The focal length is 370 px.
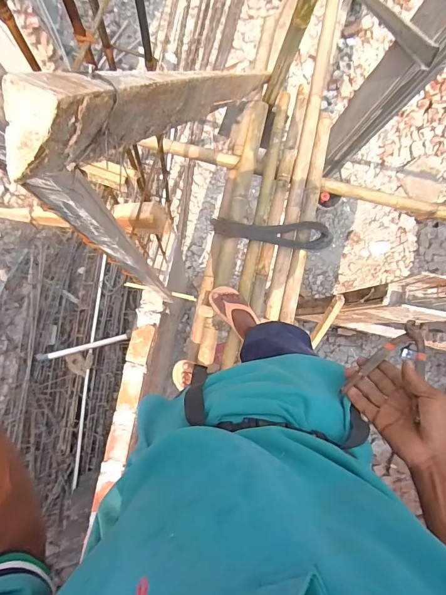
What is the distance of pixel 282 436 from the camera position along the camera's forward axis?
0.40m

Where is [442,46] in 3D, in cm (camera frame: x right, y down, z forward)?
(85.0, -97.1, 144.5)

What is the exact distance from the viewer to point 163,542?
0.917ft

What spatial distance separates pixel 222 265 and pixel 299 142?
55.6cm

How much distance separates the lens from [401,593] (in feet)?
0.72

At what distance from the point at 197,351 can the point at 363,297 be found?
815mm

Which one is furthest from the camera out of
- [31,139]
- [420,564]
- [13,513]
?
[13,513]

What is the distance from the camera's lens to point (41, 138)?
6.34 inches

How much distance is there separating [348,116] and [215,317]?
1.69 meters

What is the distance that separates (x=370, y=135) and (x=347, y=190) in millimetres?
880

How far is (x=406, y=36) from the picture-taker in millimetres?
1647

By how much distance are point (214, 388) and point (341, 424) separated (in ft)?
0.55

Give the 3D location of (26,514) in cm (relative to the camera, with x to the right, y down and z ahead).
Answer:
(-16.2, 17.9, 30.7)

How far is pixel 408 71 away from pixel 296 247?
103.8 cm

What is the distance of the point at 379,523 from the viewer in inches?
11.48

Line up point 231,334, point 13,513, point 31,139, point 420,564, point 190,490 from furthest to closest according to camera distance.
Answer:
point 231,334 > point 190,490 > point 13,513 > point 420,564 > point 31,139

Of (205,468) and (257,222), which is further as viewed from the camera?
(257,222)

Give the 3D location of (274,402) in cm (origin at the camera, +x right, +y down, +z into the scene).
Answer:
(6.3, 12.7, 45.3)

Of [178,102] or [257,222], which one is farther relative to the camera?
[257,222]

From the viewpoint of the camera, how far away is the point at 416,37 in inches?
60.44

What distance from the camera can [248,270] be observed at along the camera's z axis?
1.38 metres

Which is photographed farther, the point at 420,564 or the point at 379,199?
the point at 379,199

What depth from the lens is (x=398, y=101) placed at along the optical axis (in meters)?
1.79
